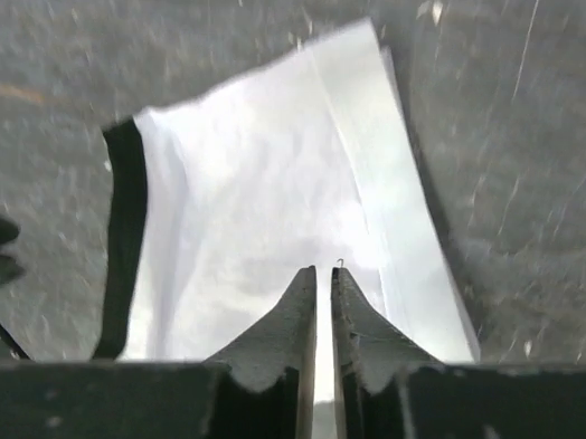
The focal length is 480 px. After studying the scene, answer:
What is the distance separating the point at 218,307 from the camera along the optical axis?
280 mm

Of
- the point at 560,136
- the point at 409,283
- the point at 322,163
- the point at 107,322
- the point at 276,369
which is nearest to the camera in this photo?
the point at 276,369

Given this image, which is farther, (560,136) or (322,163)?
(322,163)

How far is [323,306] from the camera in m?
0.24

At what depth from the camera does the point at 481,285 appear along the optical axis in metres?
0.21

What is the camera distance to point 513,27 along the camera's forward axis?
0.20m

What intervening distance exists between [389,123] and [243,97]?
0.286 ft

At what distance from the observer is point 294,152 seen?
256 millimetres

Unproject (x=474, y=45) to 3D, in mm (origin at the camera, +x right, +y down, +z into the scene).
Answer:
(82, -79, 213)

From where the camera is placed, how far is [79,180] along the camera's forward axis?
0.34 meters

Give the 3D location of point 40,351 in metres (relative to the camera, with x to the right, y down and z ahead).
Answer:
(-0.181, 0.095, 0.359)

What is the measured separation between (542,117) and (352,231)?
101mm

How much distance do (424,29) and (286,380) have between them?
0.20 meters

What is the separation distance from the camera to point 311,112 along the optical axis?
0.815 feet

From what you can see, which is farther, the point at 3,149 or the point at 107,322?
the point at 3,149

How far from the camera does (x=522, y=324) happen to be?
20.5 centimetres

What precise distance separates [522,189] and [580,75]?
2.06 inches

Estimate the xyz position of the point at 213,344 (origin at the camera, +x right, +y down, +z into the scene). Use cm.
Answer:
(-4.5, 7.1, 27.8)

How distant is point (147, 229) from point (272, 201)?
3.60 inches

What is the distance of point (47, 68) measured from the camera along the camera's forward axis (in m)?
0.35

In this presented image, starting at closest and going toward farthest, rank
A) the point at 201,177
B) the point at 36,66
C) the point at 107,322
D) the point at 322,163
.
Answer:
1. the point at 322,163
2. the point at 201,177
3. the point at 107,322
4. the point at 36,66

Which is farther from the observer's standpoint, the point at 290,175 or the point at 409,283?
the point at 290,175

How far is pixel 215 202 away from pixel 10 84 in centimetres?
20.4
